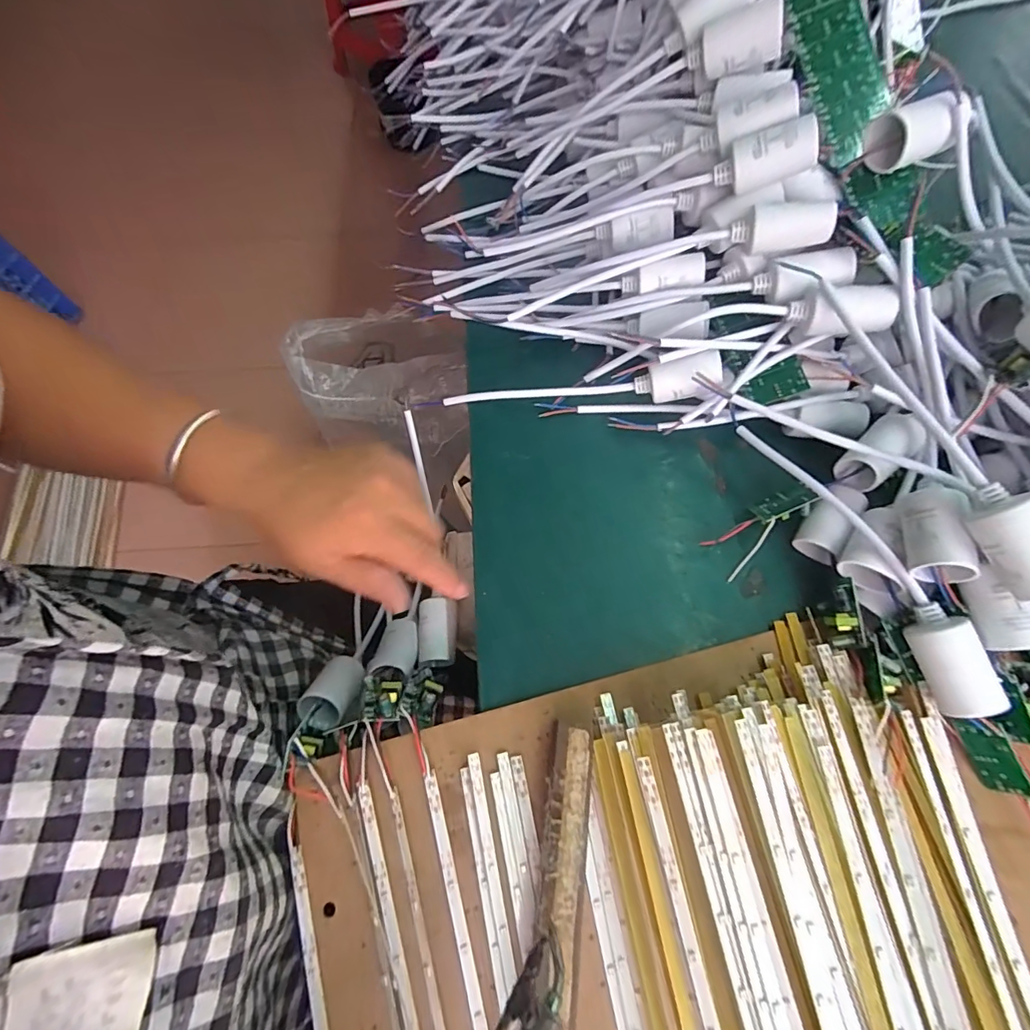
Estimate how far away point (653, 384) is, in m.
0.318
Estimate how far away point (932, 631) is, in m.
0.256
